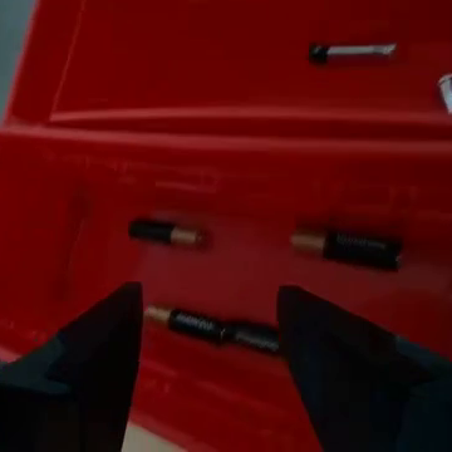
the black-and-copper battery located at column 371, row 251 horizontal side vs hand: right
